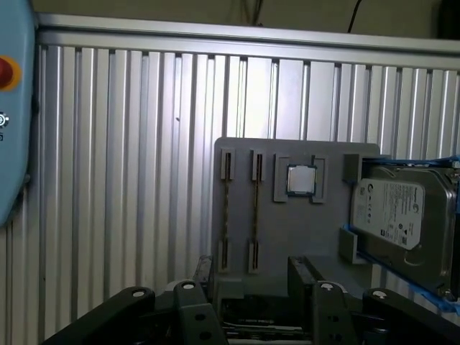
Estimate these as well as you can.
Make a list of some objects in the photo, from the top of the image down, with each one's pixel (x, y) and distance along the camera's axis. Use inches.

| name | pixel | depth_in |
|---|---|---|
| silver CPU chip | [301, 179] | 13.2 |
| silver hard disk drive | [405, 216] | 10.0 |

